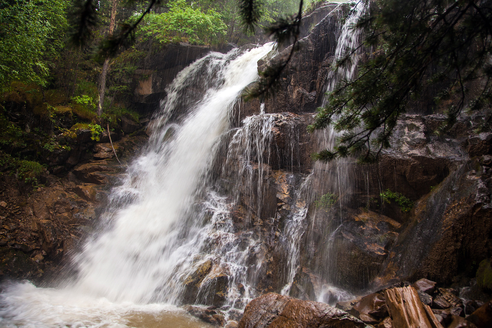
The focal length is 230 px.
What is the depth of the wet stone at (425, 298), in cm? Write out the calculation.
Edges: (417, 290), (431, 305)
True size ~ 33.4 cm
Size in pixels = sqrt((431 - 417)**2 + (305 - 290)**2) = 21 px
Distance = focal length * true size / size in pixels = 230 * 33.4 / 21 = 365.8 cm
